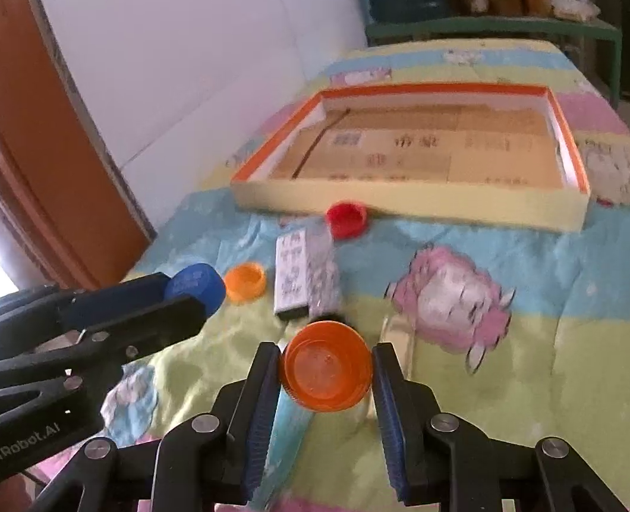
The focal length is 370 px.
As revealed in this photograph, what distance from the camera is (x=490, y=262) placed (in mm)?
219

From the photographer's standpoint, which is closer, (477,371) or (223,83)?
(477,371)

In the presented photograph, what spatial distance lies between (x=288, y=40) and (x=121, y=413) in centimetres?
62.8

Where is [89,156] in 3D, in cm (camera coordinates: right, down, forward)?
(-21.4, -9.3, 29.1)

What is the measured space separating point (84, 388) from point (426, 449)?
9.4cm

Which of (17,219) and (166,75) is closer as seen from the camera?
(17,219)

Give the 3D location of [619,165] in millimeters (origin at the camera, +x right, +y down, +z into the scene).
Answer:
(287, -87, 251)

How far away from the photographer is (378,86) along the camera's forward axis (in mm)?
424

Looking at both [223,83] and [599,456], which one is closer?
[599,456]

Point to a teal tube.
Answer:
(284, 436)

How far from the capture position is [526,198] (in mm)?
217

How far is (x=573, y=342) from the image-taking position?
0.16 meters

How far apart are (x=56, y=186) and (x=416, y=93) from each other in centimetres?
40.9

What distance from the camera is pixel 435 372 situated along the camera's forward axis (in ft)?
0.58

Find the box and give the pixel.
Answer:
[424, 148]

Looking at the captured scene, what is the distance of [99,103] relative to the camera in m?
0.29

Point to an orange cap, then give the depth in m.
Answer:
(325, 373), 0.109 m

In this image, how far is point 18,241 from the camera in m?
0.38

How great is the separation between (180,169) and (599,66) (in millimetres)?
2472

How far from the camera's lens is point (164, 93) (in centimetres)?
36.1
